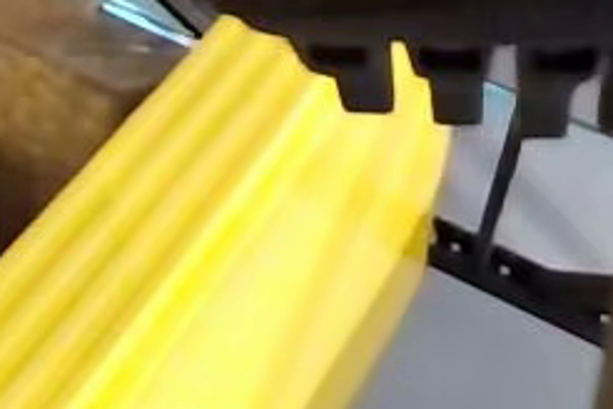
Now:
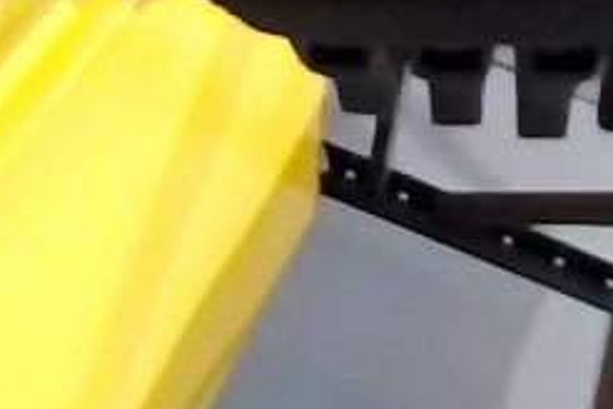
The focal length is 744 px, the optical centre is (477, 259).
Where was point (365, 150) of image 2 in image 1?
[472, 226]
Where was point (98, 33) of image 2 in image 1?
[283, 181]
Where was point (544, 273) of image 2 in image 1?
out of view
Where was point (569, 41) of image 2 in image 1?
on the gripper
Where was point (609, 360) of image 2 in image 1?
on the gripper
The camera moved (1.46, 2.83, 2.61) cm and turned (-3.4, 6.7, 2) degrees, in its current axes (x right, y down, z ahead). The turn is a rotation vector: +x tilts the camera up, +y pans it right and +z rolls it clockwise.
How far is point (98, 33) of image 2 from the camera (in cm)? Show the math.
Same point in image 1: (283, 181)
Lens distortion: small
Without the rotation = (283, 181) rotated by (3.4, -6.7, -2) degrees = (181, 141)
Disparity in y = 141 - 33 = 108 px
Pixels from centre = 141 - 259 = -118 px
Depth = (focal length * move down - pixels from centre * move ahead) / disparity = (744 * 2.83 - (-118) * 2.61) / 108 = (2105.52 - (-307.98)) / 108 = 2413.5 / 108 = 22.3 cm
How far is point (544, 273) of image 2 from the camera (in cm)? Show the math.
Same point in image 1: out of view, so can't triangulate
Estimated depth: about 76.2 cm
